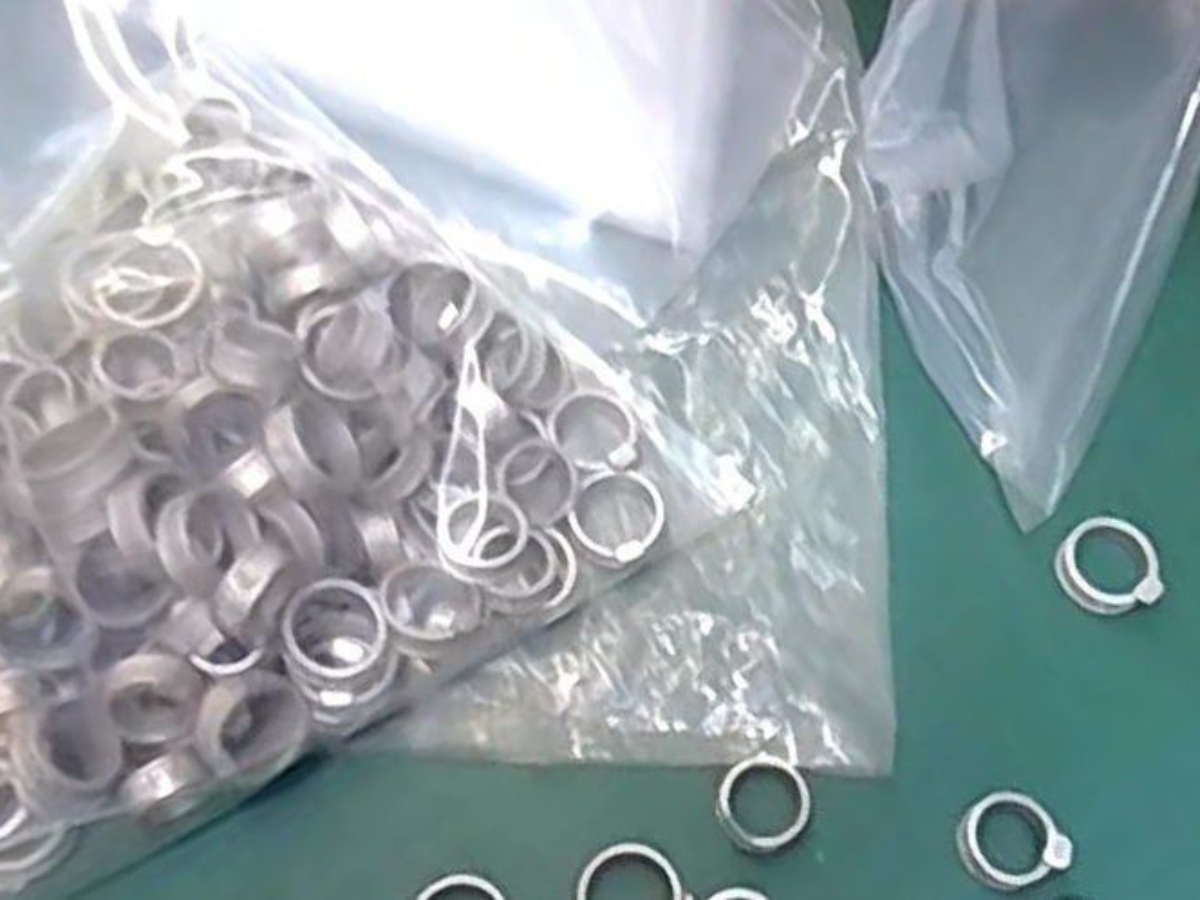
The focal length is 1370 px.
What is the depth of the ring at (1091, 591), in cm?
36.6
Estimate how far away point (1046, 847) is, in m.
0.332
